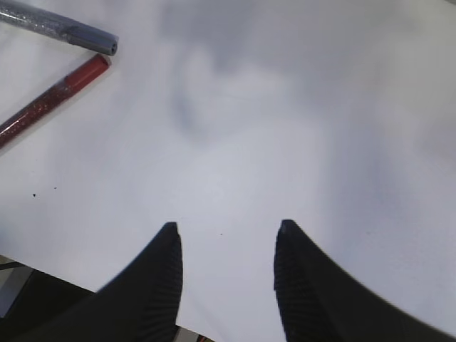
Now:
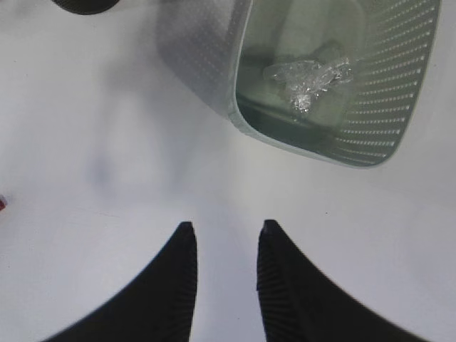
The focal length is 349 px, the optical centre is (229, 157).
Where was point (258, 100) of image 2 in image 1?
out of view
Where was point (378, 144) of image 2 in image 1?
out of view
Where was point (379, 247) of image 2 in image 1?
out of view
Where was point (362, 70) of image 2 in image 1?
out of view
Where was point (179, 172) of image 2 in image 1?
[316, 43]
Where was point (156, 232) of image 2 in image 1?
[280, 119]
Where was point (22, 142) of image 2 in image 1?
out of view
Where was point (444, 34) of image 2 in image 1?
out of view
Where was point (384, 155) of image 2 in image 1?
out of view
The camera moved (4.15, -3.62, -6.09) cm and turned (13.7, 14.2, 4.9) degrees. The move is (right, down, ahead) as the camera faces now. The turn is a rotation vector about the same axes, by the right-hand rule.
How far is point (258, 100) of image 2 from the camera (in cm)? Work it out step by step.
Match in image 1: out of view, so can't triangulate
Depth by eye ≈ 35.5 cm
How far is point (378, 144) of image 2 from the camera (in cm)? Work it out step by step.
Match in image 1: out of view, so can't triangulate
Depth by eye ≈ 30.2 cm
